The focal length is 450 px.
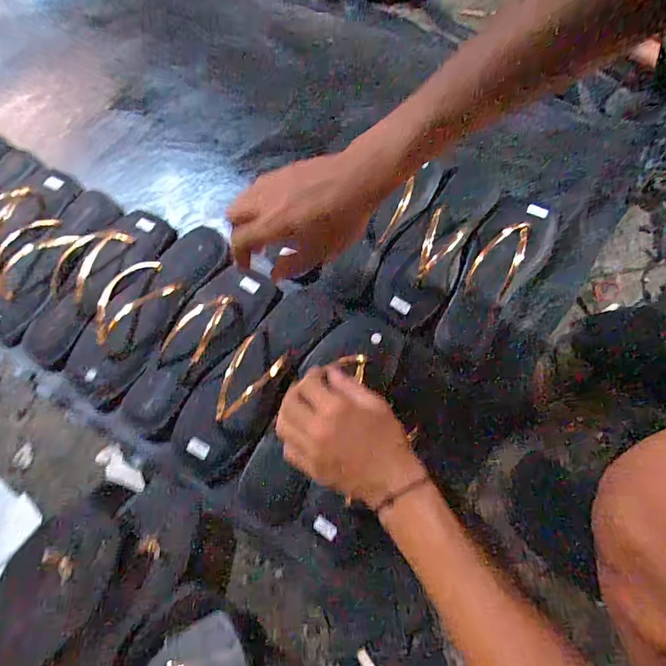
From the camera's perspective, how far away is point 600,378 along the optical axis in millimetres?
556

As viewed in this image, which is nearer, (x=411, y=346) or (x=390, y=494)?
(x=390, y=494)

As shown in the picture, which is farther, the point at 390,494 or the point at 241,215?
the point at 241,215

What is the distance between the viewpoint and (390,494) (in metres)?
0.351

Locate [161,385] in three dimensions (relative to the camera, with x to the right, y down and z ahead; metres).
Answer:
(-0.209, 0.064, 0.554)

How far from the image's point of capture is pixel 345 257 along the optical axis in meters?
0.587

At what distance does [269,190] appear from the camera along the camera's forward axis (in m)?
0.621

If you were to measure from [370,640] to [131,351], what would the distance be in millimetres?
428

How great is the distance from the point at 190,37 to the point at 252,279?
488 mm

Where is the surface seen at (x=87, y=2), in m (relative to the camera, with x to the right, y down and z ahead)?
(-0.434, -0.584, 0.801)

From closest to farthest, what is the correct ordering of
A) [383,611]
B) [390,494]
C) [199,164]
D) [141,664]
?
[390,494] < [141,664] < [383,611] < [199,164]

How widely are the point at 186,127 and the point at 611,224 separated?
61.6 cm

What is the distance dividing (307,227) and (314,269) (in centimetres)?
5.9

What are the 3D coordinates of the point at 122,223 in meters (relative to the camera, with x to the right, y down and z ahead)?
(-0.296, -0.155, 0.639)

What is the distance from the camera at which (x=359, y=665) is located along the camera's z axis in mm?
475

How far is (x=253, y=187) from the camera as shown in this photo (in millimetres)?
626

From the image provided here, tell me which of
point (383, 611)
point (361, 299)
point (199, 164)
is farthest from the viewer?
point (199, 164)

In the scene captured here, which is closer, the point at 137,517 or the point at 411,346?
the point at 137,517

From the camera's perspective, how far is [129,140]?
689mm

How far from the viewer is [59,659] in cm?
42.7

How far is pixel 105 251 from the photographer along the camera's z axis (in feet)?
1.950

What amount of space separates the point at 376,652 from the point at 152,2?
100.1 centimetres

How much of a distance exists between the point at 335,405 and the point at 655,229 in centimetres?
49.5
